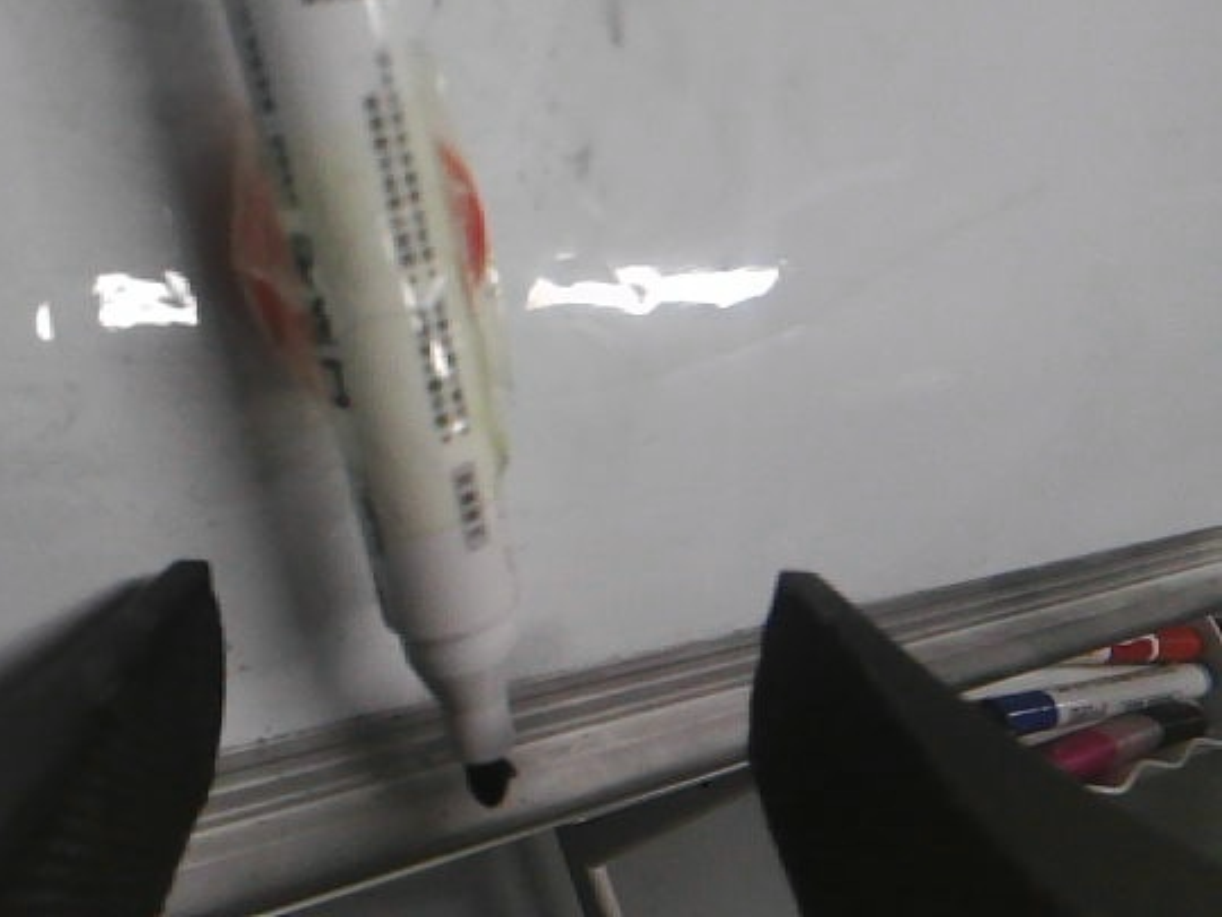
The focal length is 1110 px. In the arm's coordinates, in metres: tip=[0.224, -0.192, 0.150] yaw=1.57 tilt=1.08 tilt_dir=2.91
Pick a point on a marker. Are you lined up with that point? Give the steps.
Marker: at (385, 259)
Spot straight below the gripper: (467, 669)
Gap right in the image ≈ -0.024 m
Gap up in the image ≈ 0.025 m
Image right, in the arm's axes = (cos(yaw), sin(yaw)) = (cos(1.57), sin(1.57)) = (0.001, 1.000)
Image up, in the arm's axes = (-sin(yaw), cos(yaw)) = (-1.000, 0.001)
Move = gap right × image right + gap up × image up = -0.024 × (0.001, 1.000) + 0.025 × (-1.000, 0.001) = (-0.025, -0.024) m
Target = tip + move = (0.224, -0.192) + (-0.025, -0.024) = (0.199, -0.216) m
Distance to move = √((-0.025)² + (-0.024)²) = 0.035 m
Lined up (within 0.02 m)? 0.035 ≥ 0.02, so no
